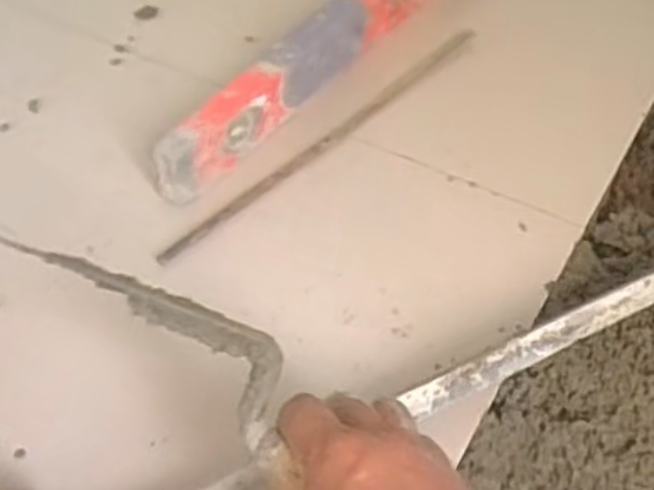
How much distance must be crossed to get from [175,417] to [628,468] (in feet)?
0.886

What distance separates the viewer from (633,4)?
82.1 cm

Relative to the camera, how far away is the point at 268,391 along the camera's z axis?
400 mm

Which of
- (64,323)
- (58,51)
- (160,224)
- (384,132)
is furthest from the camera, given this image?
(58,51)

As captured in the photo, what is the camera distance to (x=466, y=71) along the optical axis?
2.511 ft

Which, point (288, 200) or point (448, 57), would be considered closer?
point (288, 200)

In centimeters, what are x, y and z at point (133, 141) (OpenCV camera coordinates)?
(-15.7, -8.4, 70.6)

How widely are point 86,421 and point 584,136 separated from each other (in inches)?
17.31

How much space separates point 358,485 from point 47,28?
1.961 feet

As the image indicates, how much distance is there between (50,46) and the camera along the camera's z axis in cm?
77.8

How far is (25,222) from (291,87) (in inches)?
9.30

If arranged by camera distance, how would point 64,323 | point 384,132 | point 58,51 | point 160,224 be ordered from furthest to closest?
point 58,51, point 384,132, point 160,224, point 64,323

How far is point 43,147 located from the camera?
694mm

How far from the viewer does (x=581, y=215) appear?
643mm

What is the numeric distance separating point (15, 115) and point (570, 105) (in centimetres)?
46.2

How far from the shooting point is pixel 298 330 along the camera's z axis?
0.571m

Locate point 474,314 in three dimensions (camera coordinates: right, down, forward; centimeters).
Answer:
(9.8, 4.7, 57.8)

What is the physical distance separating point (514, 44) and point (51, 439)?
52.5 cm

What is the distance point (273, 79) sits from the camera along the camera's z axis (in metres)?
0.669

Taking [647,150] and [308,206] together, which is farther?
[647,150]

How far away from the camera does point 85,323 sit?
0.567 m

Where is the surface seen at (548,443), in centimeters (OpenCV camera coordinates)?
(13.2, 11.9, 51.8)

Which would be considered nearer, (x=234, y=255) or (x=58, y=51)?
(x=234, y=255)
